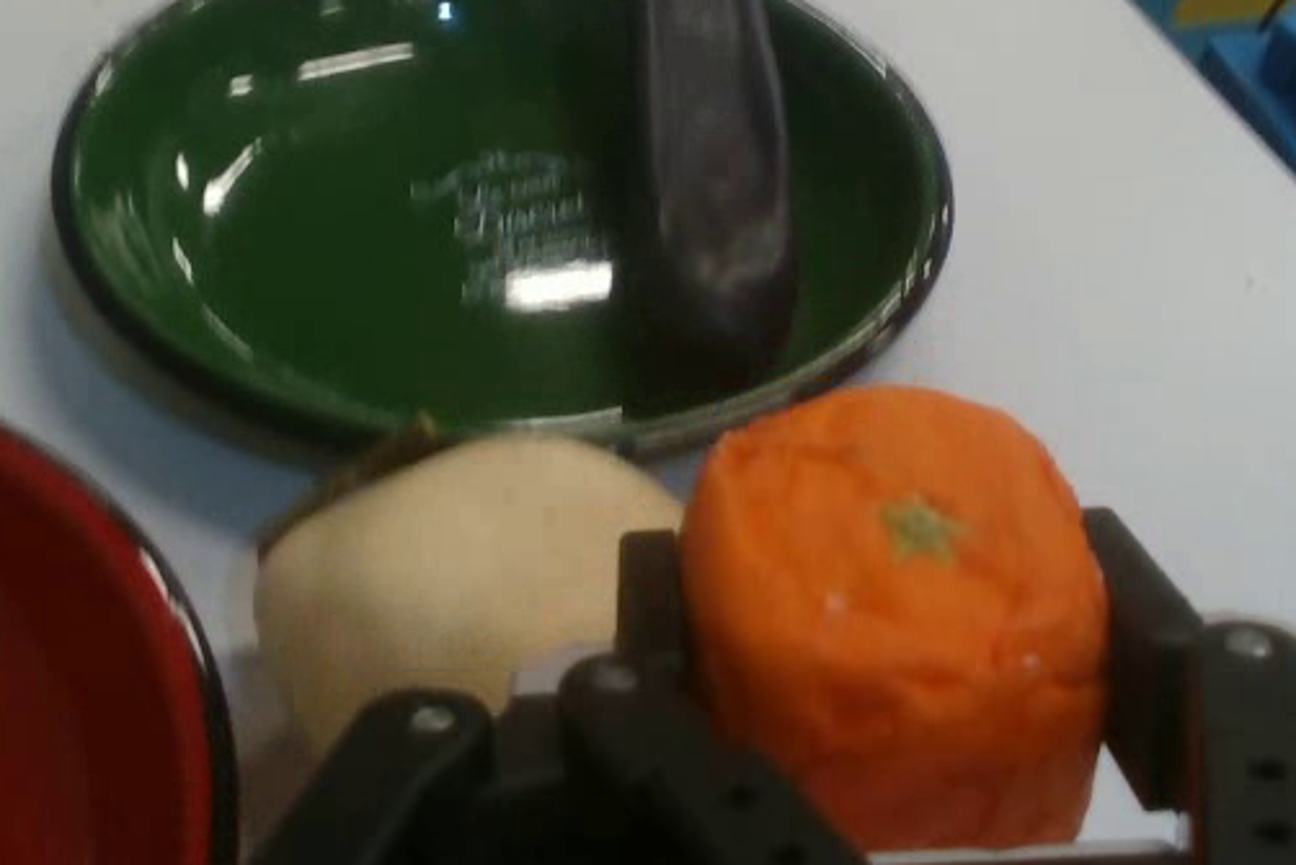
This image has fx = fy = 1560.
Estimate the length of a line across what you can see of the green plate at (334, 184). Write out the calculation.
Real size ≈ 22.3 cm
Edge pixels: (55, 170), (948, 200)
Size in the image = sqrt((948 - 55)^2 + (200 - 170)^2) = 894 px
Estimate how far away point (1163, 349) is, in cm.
40.9
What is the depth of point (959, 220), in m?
0.444
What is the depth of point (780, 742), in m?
0.153
